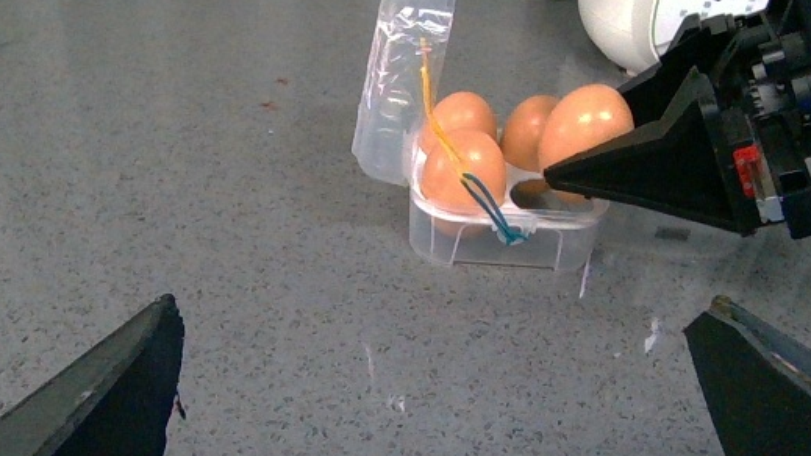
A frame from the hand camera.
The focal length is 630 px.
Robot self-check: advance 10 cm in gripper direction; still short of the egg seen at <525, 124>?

yes

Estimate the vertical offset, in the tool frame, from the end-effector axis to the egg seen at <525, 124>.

7.1 cm down

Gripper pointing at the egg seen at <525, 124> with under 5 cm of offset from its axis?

no

